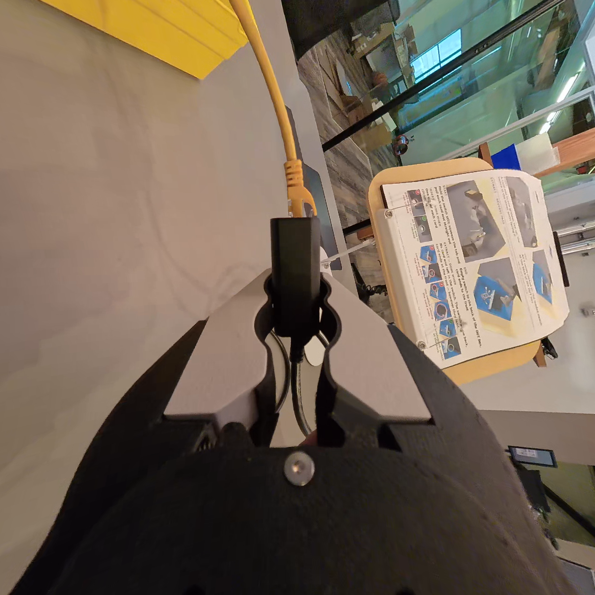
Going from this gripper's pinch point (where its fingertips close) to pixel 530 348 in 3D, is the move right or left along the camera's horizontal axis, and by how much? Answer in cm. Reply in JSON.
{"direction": "right", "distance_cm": 36.8}

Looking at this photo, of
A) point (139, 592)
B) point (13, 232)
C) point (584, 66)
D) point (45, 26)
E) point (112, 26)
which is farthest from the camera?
point (584, 66)

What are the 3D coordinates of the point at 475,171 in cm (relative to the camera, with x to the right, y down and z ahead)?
(28.9, -20.5, 40.5)

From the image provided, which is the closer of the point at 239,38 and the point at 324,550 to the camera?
the point at 324,550

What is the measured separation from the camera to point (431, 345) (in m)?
0.362

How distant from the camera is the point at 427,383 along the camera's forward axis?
7.2cm

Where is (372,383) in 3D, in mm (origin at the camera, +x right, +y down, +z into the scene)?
(21, 25, 71)

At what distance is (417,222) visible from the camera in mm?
377

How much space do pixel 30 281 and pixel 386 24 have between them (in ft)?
20.690

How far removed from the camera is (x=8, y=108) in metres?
0.188

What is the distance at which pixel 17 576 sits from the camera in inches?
5.79

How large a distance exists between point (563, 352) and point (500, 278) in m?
4.567

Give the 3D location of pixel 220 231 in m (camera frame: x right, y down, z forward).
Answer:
(-0.102, -0.088, 0.331)

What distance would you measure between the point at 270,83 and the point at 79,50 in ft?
0.877

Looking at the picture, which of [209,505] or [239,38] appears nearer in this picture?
[209,505]

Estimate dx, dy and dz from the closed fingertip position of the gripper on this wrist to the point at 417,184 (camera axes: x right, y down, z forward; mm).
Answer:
(183, -159, 231)

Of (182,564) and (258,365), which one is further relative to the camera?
(258,365)

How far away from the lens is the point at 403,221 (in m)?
0.371

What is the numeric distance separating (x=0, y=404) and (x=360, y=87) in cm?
570.4

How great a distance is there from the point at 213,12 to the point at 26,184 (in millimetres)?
257

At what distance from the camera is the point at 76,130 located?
221mm

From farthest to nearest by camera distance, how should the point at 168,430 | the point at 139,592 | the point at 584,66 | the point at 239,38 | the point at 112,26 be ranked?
the point at 584,66
the point at 239,38
the point at 112,26
the point at 168,430
the point at 139,592

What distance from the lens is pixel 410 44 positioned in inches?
184.22

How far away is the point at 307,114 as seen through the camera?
2.171 feet

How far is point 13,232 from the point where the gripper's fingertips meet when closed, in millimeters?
205

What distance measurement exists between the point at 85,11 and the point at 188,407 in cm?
38.2

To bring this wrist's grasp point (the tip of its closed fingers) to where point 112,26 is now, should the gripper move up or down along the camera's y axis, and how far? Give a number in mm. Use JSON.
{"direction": "up", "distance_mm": 262}
